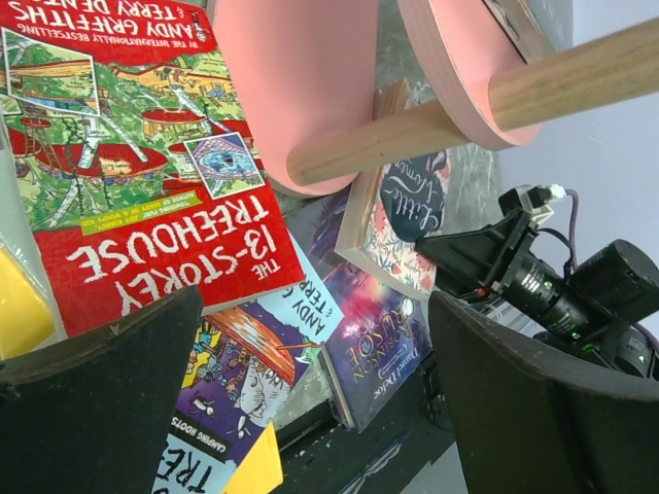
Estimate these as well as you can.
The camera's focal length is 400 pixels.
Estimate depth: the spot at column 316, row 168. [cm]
30.1 cm
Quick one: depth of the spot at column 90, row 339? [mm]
94 mm
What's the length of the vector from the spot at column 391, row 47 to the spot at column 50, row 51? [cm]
39.7 cm
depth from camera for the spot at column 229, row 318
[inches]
9.7 in
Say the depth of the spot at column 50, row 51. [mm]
198 mm
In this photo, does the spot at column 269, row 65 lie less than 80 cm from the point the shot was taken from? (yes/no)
Yes
